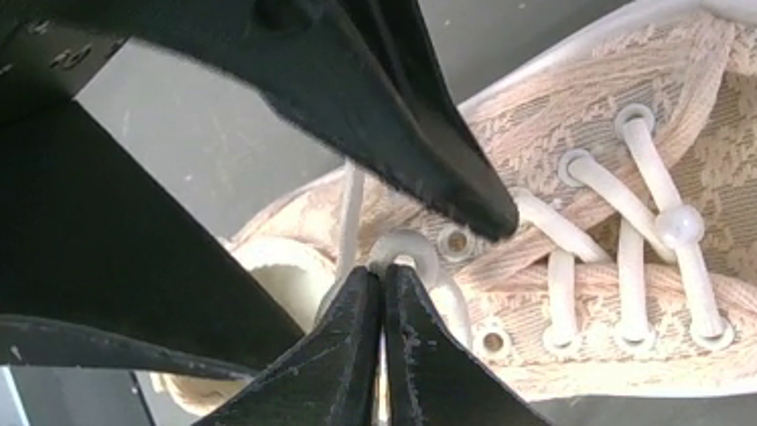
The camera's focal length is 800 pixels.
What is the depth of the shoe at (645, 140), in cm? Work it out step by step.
Physical size ≈ 8.9 cm
Opposite edges: (633, 2), (669, 396)
Size in pixels = sqrt((669 - 633)^2 + (396 - 2)^2) = 396 px
Depth = focal length * physical size / size in pixels = 800 * 8.9 / 396 = 18.0 cm
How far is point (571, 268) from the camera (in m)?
0.174
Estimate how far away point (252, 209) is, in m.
0.330
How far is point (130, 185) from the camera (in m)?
0.164
